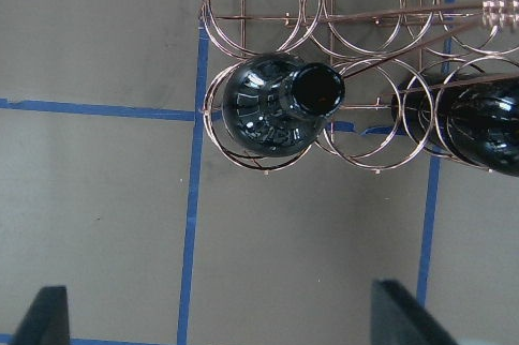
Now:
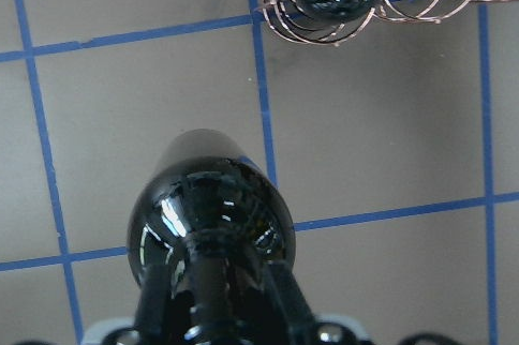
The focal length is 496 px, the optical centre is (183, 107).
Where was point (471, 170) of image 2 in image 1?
hidden
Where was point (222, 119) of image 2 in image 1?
[143, 216]
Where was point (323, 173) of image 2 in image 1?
[240, 297]
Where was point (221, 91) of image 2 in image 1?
[148, 186]
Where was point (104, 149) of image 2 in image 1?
[9, 221]
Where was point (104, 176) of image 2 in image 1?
[2, 250]
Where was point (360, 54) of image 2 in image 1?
[302, 178]
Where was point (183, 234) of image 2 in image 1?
out of view
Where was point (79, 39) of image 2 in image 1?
[9, 98]
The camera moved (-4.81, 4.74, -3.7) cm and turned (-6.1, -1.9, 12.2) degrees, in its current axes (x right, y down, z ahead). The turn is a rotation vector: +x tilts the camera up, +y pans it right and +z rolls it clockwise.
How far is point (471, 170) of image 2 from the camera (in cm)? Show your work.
Same point in image 1: hidden, so can't triangulate
Depth by eye ≈ 55.0 cm
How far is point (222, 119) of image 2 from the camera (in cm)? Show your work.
Same point in image 1: (143, 216)
Lens distortion: small
Corrected for the turn = (143, 216) rotated by (6.1, 1.9, -12.2) degrees = (178, 166)
Shift in y = 166 − 119 = 47 px
Pixels from centre = 166 − 107 = 59 px
Depth = (focal length × move down − pixels from centre × move ahead) ÷ shift = (496 × 4.74 − 59 × (-3.7)) ÷ 47 = (2351.04 − (-218.3)) ÷ 47 = 2569.34 ÷ 47 = 54.7 cm
